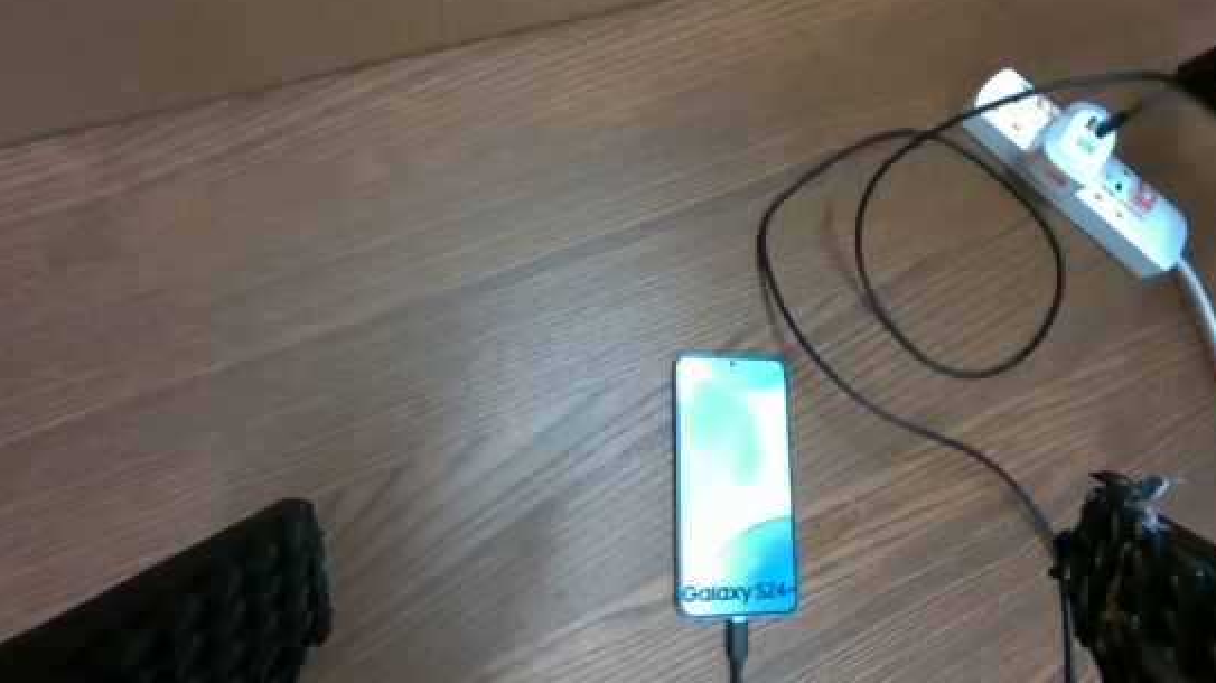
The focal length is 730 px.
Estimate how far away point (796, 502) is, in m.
0.471
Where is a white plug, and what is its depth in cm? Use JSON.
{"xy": [1042, 142], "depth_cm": 54.8}
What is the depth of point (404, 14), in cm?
45.5
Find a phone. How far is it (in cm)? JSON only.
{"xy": [733, 413], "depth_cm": 46.9}
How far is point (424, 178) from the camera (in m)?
0.472
